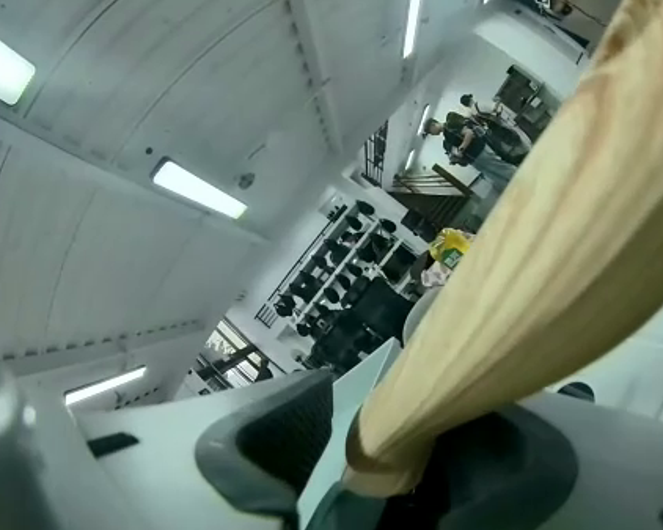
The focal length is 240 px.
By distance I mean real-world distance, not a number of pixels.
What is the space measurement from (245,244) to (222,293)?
3.156 ft

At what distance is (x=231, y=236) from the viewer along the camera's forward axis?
3.307 metres

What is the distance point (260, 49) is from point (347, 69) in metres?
1.381

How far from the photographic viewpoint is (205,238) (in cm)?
283.5

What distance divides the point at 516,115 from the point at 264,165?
444.7 centimetres

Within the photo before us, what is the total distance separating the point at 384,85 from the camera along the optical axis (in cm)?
331.6

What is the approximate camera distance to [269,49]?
165.0cm

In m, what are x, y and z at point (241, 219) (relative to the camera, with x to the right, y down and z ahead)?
(-1.243, -0.609, 3.208)

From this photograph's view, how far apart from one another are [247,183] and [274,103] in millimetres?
894

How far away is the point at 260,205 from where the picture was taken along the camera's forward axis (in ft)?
10.980

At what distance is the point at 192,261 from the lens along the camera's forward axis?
2.919m

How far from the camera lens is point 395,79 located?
3371 mm

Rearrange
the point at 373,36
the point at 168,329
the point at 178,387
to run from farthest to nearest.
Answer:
the point at 178,387, the point at 168,329, the point at 373,36

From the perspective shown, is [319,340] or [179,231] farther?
[179,231]

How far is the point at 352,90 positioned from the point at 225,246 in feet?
9.265

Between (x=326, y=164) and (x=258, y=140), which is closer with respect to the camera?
(x=258, y=140)

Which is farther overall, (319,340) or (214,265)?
(214,265)

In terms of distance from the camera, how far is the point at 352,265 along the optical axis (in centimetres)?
307.7

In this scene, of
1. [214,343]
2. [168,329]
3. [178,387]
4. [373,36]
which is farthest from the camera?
[214,343]

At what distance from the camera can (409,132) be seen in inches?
153.31

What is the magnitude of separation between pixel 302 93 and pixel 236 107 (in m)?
0.850

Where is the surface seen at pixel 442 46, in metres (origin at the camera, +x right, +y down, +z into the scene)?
(1.773, -3.926, 2.967)

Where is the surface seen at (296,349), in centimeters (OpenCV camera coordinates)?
(-77.4, 177.6, 492.5)
